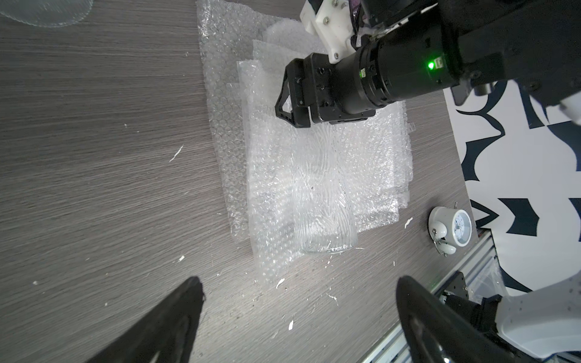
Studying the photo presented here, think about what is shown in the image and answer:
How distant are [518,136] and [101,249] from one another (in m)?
0.848

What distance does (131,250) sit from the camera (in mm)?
217

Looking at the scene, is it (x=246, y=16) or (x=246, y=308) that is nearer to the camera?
(x=246, y=308)

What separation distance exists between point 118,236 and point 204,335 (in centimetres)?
14.4

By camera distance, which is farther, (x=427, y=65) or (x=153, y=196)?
(x=153, y=196)

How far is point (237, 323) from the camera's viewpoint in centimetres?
26.0

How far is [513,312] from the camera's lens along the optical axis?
1.020 feet

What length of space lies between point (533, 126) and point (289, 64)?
0.653 m

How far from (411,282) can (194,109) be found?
27.8 cm

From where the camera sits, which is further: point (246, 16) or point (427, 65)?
point (246, 16)

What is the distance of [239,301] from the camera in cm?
26.4

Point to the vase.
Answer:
[324,204]

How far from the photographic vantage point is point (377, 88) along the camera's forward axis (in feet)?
0.567

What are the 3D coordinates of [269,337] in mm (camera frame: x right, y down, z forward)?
(-37, 208, 277)

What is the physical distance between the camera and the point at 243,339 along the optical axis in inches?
10.27

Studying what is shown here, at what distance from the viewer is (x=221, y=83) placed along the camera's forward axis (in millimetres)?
279

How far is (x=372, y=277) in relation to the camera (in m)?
0.376

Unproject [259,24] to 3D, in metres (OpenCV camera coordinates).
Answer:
(-0.057, -0.218, 0.315)
